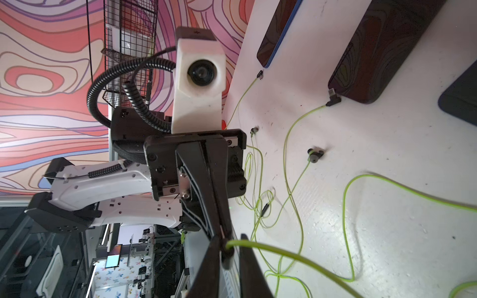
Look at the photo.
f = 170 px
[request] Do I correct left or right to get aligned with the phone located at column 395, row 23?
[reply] right
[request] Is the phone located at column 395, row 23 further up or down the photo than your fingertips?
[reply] up
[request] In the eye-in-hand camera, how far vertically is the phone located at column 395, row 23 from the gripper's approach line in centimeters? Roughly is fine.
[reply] up 12
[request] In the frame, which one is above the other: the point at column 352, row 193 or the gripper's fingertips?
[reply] the point at column 352, row 193
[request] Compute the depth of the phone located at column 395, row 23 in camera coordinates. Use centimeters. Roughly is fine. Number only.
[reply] 19
